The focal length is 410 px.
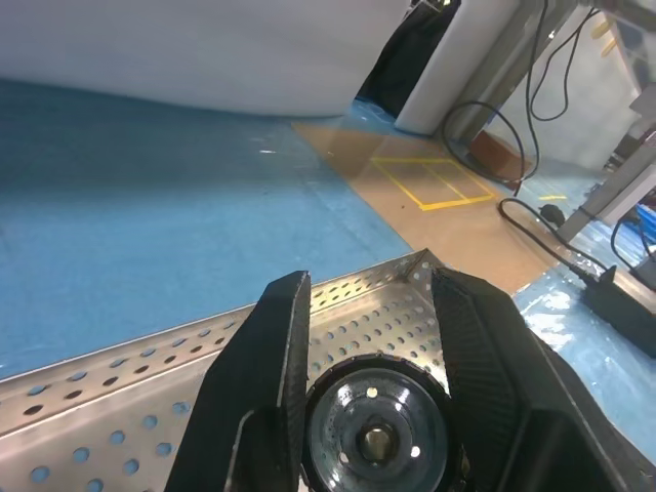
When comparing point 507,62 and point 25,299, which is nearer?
point 25,299

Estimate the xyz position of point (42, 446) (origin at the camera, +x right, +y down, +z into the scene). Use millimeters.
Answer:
(-115, 80, 158)

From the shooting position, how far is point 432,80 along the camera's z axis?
77.3 cm

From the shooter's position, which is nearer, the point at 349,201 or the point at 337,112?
the point at 349,201

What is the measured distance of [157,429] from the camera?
18.3 centimetres

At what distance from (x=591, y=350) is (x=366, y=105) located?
619mm

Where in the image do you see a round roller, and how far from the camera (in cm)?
[378, 437], 8.3 cm

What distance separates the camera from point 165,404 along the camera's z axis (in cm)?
19.2

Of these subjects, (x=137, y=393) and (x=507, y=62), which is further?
(x=507, y=62)

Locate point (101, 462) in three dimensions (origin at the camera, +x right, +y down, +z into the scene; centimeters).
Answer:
(-9.5, 9.0, 16.4)

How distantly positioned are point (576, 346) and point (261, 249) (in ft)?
1.22

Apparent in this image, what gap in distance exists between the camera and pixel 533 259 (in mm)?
612

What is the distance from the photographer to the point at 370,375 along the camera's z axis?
0.09 metres

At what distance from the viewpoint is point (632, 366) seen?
0.48 metres

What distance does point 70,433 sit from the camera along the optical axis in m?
0.17

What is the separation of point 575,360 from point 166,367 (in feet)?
1.35

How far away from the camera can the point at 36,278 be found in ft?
0.70

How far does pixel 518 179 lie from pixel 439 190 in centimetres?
32.8
